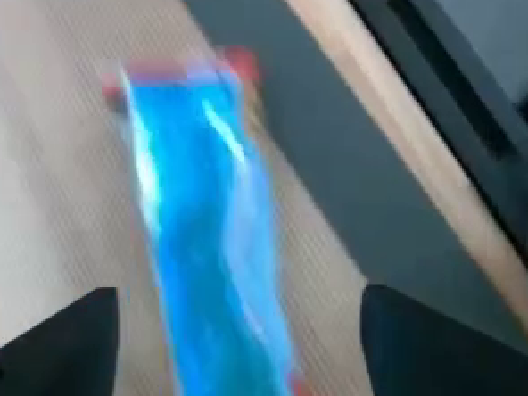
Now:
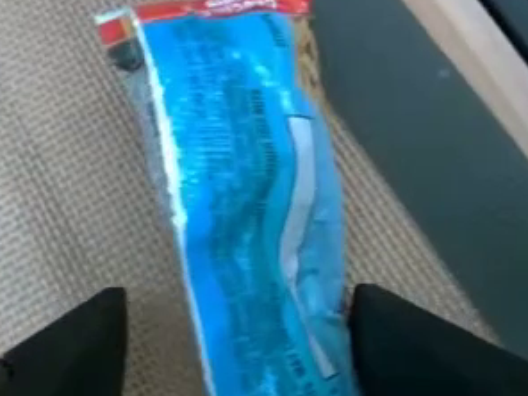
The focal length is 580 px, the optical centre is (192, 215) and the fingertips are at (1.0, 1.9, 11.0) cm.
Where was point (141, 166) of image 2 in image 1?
[131, 188]
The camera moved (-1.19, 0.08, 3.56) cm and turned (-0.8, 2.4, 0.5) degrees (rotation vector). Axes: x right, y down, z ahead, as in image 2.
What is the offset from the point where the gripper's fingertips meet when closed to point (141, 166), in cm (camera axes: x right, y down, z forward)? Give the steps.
In image 1: (131, 188)
Lens distortion: small
Corrected for the turn = (131, 188) rotated by (0.8, -2.4, -0.5) degrees = (106, 180)
Shift in x = 106 - 141 = -35 px
Pixels from centre = 106 - 192 = -86 px
Depth = (focal length * move right - pixels from centre * move ahead) / shift = (580 * (-1.19) - (-86) * 3.56) / (-35) = (-690.2 - (-306.16)) / (-35) = -384.04 / (-35) = 11.0 cm
Right of the camera = (x - centre x) * depth / focal length = (141 - 192) * 11.0 / 580 = -1.0 cm
Down from the camera = (y - centre y) * depth / focal length = (166 - 215) * 11.0 / 580 = -0.9 cm
Offset = (right, down, depth) - fingertips = (-1.0, -0.9, 11.0) - (1.0, 1.9, 11.0) = (-2.0, -2.8, 0.0) cm
Would the fingertips close on that exact spot? no
